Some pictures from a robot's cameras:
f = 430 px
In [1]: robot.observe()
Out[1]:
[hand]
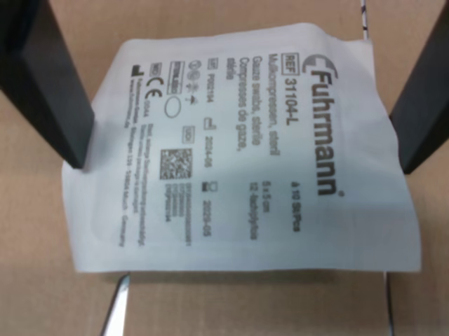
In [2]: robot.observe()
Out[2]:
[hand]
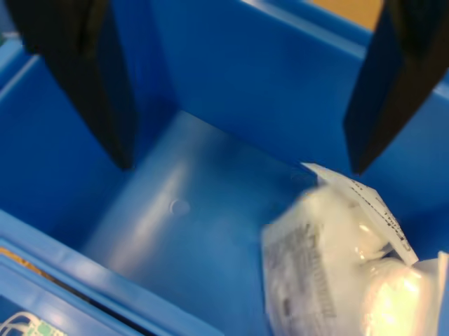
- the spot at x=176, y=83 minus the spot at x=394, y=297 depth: 78 mm
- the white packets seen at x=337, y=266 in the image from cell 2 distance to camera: 207 mm
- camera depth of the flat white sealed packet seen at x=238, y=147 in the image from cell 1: 111 mm
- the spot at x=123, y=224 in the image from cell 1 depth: 108 mm
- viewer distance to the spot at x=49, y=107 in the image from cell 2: 206 mm
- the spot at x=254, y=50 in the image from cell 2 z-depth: 217 mm
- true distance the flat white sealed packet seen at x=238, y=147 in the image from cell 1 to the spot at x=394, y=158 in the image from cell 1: 41 mm
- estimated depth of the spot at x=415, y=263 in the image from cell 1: 107 mm
